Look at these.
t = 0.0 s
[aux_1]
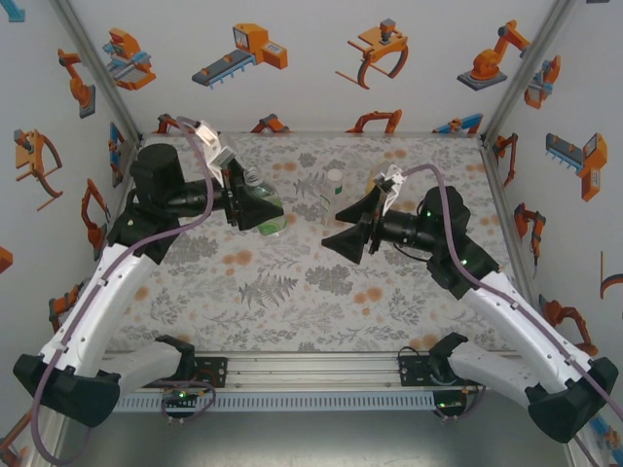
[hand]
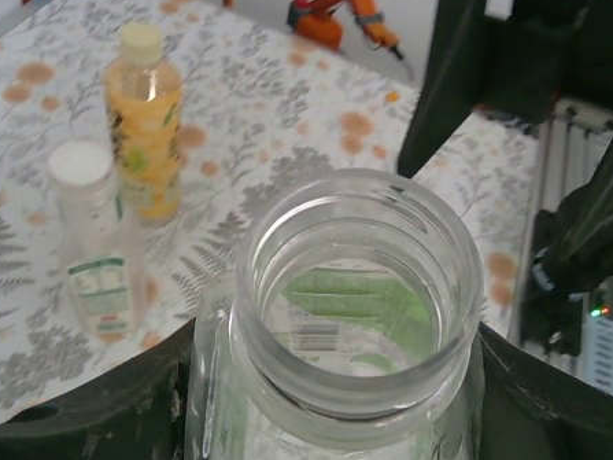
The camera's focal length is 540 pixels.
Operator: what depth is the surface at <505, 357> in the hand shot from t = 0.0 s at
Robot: Depth: 4.0 in.
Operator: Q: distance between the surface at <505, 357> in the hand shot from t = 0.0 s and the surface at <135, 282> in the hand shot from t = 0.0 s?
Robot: Somewhere around 15.3 in.
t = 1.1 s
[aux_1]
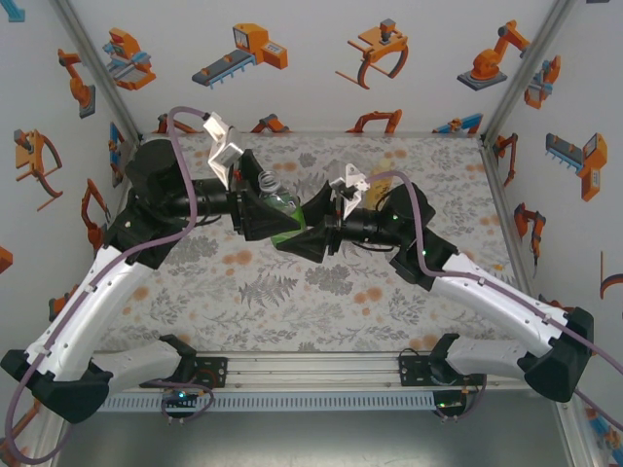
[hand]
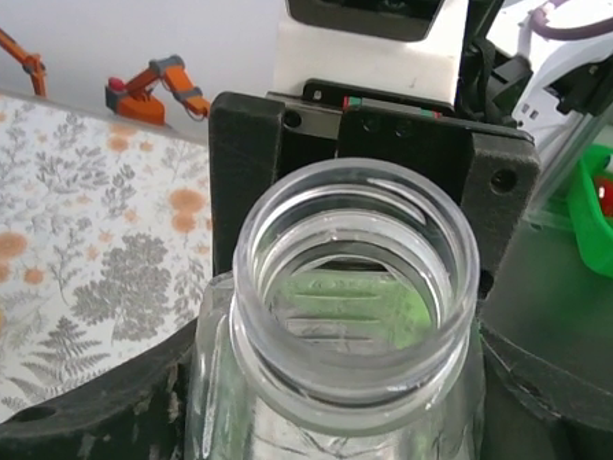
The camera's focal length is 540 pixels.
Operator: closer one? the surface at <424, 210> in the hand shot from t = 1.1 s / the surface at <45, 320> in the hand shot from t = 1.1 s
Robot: It's the surface at <424, 210> in the hand shot from t = 1.1 s.
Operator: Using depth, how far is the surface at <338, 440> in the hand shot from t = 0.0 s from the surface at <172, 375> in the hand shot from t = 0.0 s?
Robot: My estimate is 1.3 in.
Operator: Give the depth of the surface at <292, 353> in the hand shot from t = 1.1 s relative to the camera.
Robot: I'd say 3.5 in.
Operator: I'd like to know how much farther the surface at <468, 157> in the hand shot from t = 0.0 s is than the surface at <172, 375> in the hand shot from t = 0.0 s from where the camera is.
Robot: About 25.0 in.
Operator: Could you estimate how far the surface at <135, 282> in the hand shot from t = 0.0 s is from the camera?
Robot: About 17.6 in from the camera.
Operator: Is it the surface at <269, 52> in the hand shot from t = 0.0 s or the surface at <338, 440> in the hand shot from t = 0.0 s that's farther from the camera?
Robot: The surface at <269, 52> in the hand shot from t = 0.0 s is further.
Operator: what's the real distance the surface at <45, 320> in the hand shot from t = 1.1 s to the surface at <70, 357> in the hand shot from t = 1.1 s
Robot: About 2.1 in apart.
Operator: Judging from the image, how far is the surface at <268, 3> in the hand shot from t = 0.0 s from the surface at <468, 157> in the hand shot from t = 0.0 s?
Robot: They're about 16.1 in apart.
